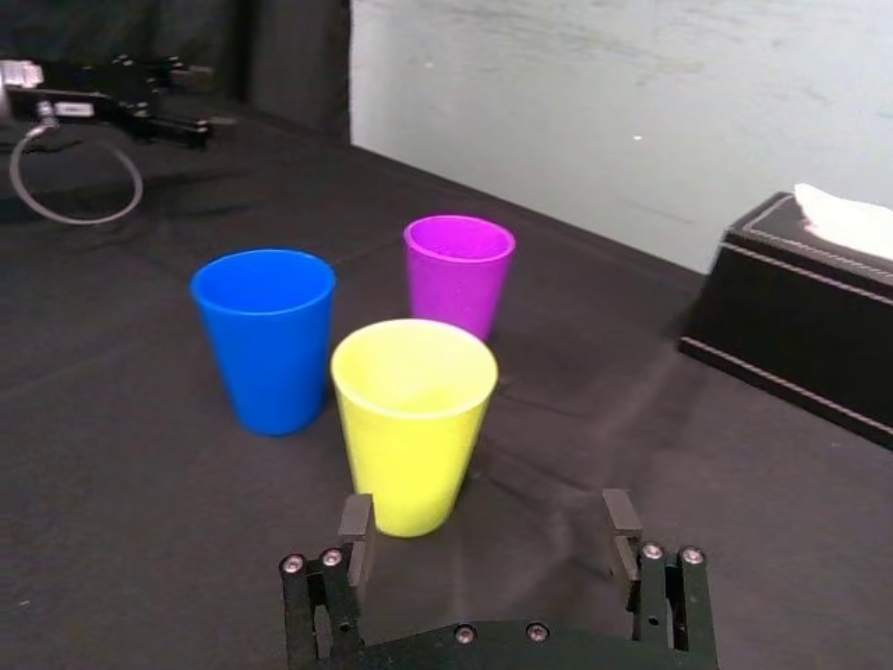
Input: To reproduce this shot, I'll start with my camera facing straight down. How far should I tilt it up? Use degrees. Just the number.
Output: 56
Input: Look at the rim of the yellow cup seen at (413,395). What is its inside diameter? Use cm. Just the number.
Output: 5.9
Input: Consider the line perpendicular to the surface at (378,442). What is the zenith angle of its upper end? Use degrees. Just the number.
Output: 82
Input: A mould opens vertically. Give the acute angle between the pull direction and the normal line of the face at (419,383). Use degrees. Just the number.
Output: 77
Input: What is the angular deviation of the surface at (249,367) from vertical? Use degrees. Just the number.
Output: 9
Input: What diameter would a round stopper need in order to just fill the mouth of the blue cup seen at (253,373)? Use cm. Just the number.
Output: 6.1
